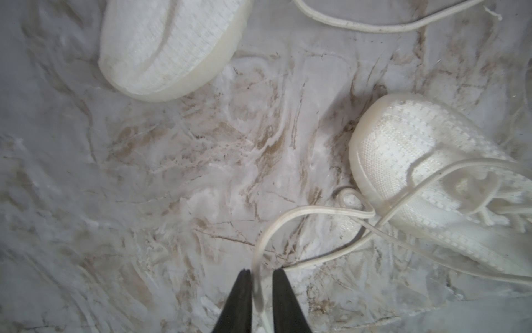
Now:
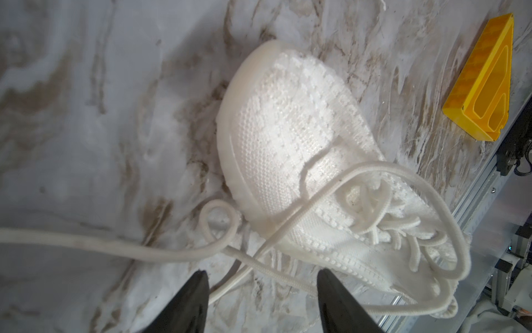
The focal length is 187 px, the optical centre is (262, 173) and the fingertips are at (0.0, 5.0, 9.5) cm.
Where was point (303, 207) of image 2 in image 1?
[410, 192]
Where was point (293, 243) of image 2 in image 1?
[405, 220]
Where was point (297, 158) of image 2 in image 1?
[404, 161]
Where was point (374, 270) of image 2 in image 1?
[502, 255]
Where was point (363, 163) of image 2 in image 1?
[463, 160]
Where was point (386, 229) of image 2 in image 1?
[502, 213]
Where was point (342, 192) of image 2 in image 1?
[450, 183]
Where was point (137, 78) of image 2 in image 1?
[308, 130]
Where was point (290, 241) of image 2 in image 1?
[402, 218]
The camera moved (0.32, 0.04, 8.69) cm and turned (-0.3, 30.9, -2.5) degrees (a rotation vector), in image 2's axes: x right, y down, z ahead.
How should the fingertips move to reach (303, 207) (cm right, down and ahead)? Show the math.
Same point in image 1: (410, 192)
Lens distortion: small
With the camera's turn undone = (410, 192) rotated by (0.3, -30.9, 2.5) degrees = (286, 190)
Disparity in x = 286 − 303 = -17 px
Pixels from centre = 286 − 262 = 24 px
Depth = (focal length × move right − pixels from centre × move ahead) ÷ disparity = (187 × 0.32 − 24 × 8.69) ÷ (-17) = (59.84 − 208.56) ÷ (-17) = -148.72 ÷ (-17) = 8.7 cm
Right of the camera = (x − centre x) × depth ÷ focal length = (303 − 262) × 8.7 ÷ 187 = 1.9 cm
Down from the camera = (y − centre y) × depth ÷ focal length = (207 − 173) × 8.7 ÷ 187 = 1.6 cm
From the fingertips = (right, down, depth) − fingertips = (1.9, 1.6, 8.7) − (0.0, 5.0, 9.5) = (1.9, -3.4, -0.8) cm
Between the fingers? no
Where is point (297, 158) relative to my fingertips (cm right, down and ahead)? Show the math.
Same point in image 1: (404, 161)
Lens distortion: small, but non-square pixels can throw off triangulation
Estimated depth ≈ 8.7 cm
Right of the camera = (x − centre x) × depth ÷ focal length = (297 − 262) × 8.7 ÷ 187 = 1.6 cm
Down from the camera = (y − centre y) × depth ÷ focal length = (158 − 173) × 8.7 ÷ 187 = -0.7 cm
From the fingertips = (right, down, depth) − fingertips = (1.6, -0.7, 8.7) − (0.0, 5.0, 9.5) = (1.6, -5.7, -0.8) cm
Between the fingers? no
